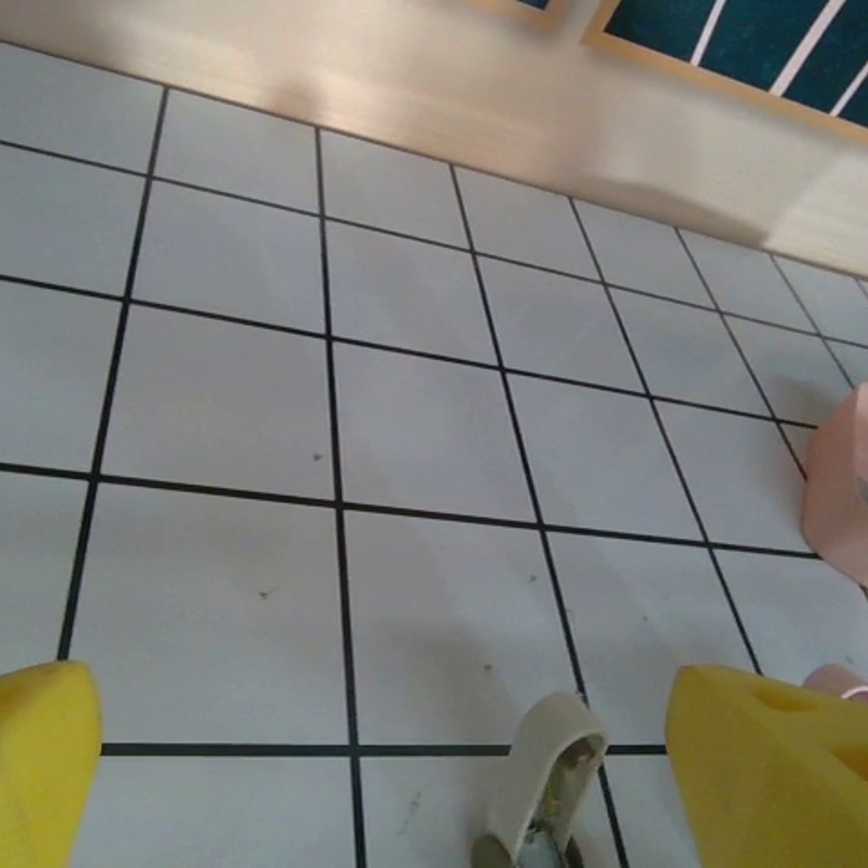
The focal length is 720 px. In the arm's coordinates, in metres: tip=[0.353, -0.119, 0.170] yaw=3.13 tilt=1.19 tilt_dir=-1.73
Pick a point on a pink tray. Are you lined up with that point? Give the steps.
Pink tray: at (865, 534)
Going straight down, the gripper lands: below the picture
Gap right in the picture ≈ 0.310 m
Gap up in the picture ≈ 0.165 m
Picture right, in the arm's axes = (cos(yaw), sin(yaw)) = (cos(3.13), sin(3.13)) = (-1.000, 0.012)
Picture up, in the arm's axes = (-sin(yaw), cos(yaw)) = (-0.012, -1.000)
Move = gap right × picture right + gap up × picture up = 0.310 × (-1.000, 0.012) + 0.165 × (-0.012, -1.000) = (-0.312, -0.161) m
Target = tip + move = (0.353, -0.119) + (-0.312, -0.161) = (0.041, -0.280) m
Length of the move = √((-0.312)² + (-0.161)²) = 0.351 m
Lined up (within 0.02 m)? 0.351 ≥ 0.02, so no
